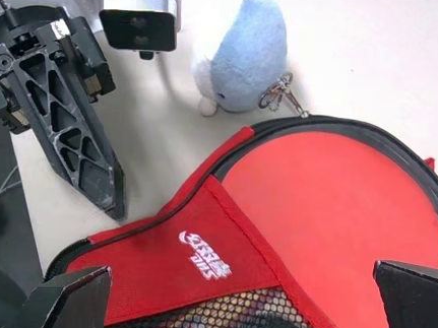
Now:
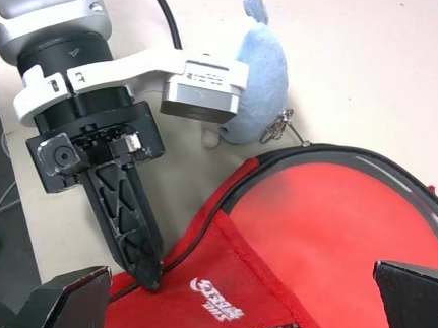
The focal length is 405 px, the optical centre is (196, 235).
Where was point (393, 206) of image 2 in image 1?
[388, 178]
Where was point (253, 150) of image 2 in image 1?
[250, 119]
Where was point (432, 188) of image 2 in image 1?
[431, 161]
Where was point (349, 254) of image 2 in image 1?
[340, 223]
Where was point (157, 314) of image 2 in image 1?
[142, 271]
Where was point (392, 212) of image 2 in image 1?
[387, 183]
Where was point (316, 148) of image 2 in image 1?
[315, 120]
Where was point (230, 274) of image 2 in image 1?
[217, 237]
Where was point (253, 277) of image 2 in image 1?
[240, 240]
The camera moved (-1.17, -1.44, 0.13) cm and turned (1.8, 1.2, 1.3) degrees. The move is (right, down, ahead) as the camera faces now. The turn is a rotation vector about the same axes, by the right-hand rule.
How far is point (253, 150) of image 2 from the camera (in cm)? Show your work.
In image 1: (250, 119)
Lens distortion: small
With the camera's turn undone = (250, 119) rotated by (-1.8, -1.2, -1.3) degrees = (238, 132)
Shift in y = 132 - 150 = -18 px
Pixels from centre = 132 - 235 = -103 px
Depth = (focal length * move down - pixels from centre * move ahead) / shift = (405 * (-1.44) - (-103) * 0.13) / (-18) = (-583.2 - (-13.39)) / (-18) = -569.81 / (-18) = 31.7 cm
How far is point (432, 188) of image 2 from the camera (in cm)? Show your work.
In image 1: (431, 161)
Lens distortion: small
With the camera's turn undone = (431, 161) rotated by (-1.8, -1.2, -1.3) degrees = (417, 170)
Shift in y = 170 - 188 = -18 px
Pixels from centre = 170 - 235 = -65 px
Depth = (focal length * move down - pixels from centre * move ahead) / shift = (405 * (-1.44) - (-65) * 0.13) / (-18) = (-583.2 - (-8.45)) / (-18) = -574.75 / (-18) = 31.9 cm
